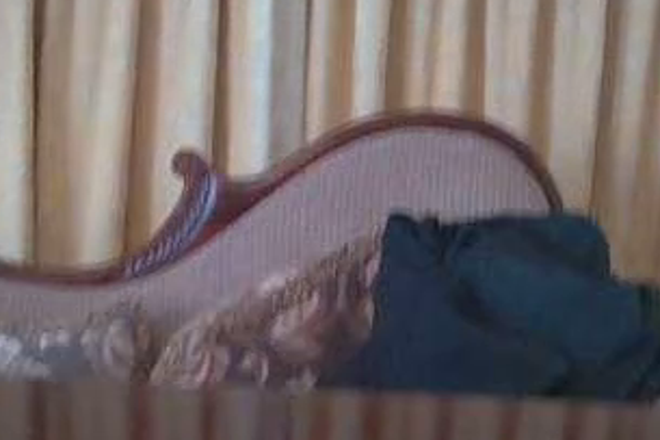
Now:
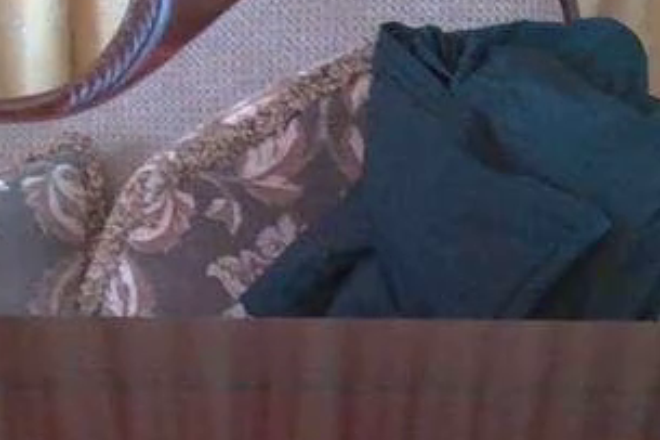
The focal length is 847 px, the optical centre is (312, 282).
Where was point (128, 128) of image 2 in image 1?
[174, 296]
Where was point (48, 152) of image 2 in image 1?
[105, 313]
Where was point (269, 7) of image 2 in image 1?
[299, 199]
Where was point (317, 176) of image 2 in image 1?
[334, 338]
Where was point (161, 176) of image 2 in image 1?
[201, 334]
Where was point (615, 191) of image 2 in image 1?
[574, 344]
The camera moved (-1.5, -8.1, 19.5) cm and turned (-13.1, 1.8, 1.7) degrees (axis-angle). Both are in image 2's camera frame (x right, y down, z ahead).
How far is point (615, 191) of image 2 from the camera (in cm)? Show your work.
In image 1: (574, 344)
Lens distortion: small
Corrected for the turn = (574, 344) rotated by (13.1, -1.8, -1.7) degrees = (546, 142)
Shift in x = 546 − 615 = -69 px
Pixels from centre = 546 − 312 = 234 px
Depth = (focal length × move right − pixels from centre × move ahead) / shift = (847 × (-1.5) − 234 × 19.5) / (-69) = (-1270.5 − 4563) / (-69) = -5833.5 / (-69) = 84.5 cm
